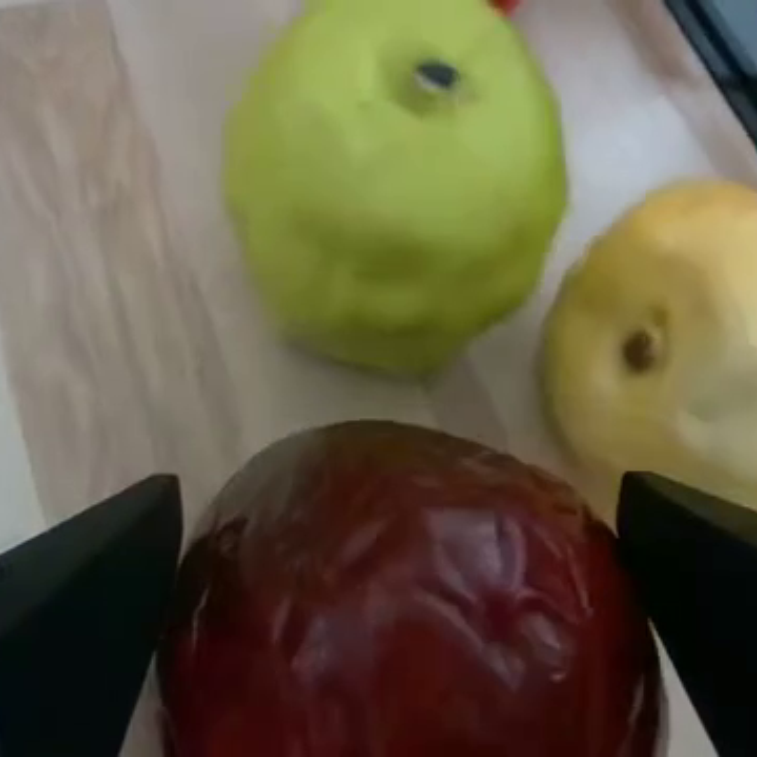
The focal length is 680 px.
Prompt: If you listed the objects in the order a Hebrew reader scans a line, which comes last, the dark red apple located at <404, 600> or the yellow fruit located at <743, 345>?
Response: the dark red apple

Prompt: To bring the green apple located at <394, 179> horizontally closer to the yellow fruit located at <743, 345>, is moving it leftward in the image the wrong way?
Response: yes

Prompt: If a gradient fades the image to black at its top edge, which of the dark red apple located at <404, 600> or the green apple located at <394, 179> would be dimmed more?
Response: the green apple

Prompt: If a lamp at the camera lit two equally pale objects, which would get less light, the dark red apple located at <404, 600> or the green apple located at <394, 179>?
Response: the green apple

